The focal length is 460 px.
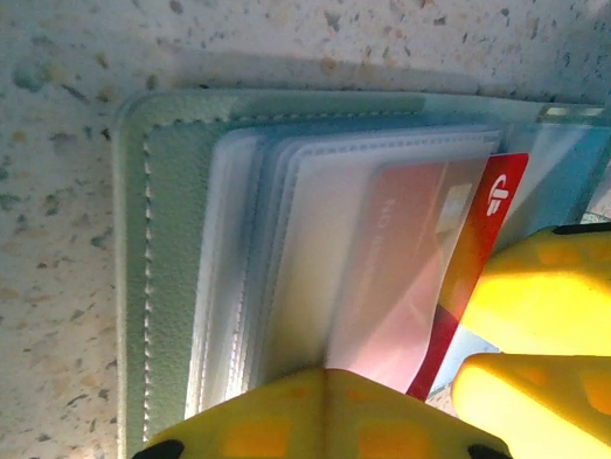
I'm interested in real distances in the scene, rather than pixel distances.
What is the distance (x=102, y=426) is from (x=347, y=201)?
0.059 m

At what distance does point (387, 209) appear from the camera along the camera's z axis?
0.081 metres

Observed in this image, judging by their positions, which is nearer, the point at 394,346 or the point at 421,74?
the point at 421,74

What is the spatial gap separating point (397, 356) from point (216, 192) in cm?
6.8

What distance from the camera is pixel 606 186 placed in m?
0.186

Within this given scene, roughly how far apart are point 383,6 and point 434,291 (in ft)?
0.210

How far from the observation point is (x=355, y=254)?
0.081 m

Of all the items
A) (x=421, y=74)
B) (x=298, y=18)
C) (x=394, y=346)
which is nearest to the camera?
(x=298, y=18)

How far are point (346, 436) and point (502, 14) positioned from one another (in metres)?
0.088

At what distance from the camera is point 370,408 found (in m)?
0.073

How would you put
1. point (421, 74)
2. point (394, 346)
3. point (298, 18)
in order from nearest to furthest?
point (298, 18)
point (421, 74)
point (394, 346)

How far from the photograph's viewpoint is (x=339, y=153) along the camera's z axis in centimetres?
6.8

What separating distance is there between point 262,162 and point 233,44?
17 millimetres

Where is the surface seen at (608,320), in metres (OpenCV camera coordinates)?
(0.081, 0.025, 0.119)

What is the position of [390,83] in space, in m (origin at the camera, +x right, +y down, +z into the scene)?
(0.016, -0.027, 0.084)

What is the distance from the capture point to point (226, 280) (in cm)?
7.4

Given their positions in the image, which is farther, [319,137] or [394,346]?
[394,346]

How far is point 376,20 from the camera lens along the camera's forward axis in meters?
0.075

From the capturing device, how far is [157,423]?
0.276ft

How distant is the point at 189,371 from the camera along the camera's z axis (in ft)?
0.264

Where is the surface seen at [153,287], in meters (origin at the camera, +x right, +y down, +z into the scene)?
(-0.023, 0.009, 0.070)

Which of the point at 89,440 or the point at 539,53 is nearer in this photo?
the point at 89,440

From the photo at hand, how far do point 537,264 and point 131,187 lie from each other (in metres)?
0.108
